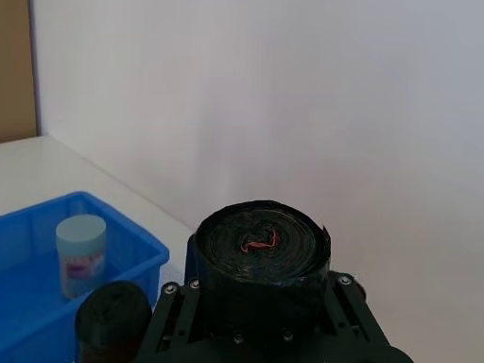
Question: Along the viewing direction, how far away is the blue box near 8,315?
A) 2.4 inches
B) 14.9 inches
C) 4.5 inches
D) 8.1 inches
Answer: B

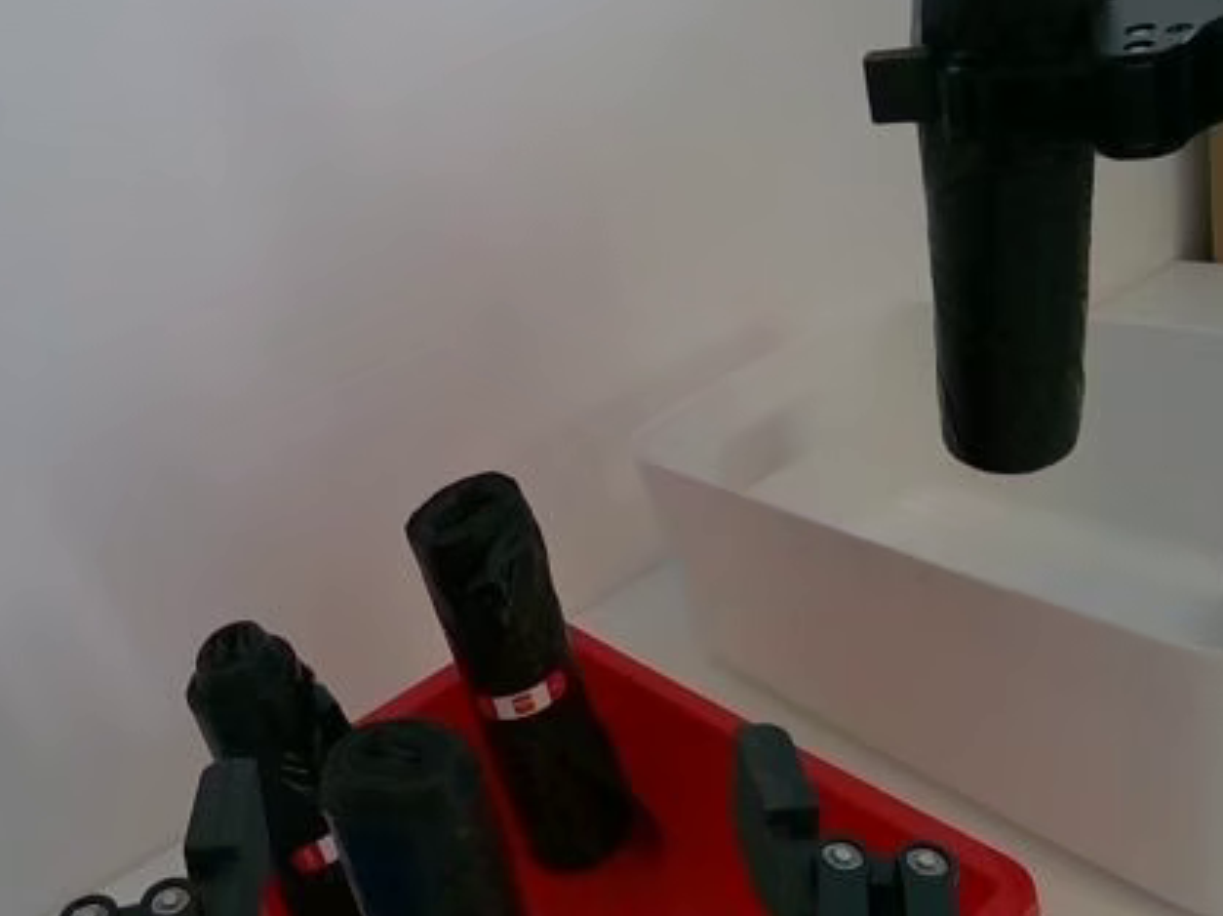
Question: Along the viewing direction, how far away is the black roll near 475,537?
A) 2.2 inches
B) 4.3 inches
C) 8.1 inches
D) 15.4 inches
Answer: D

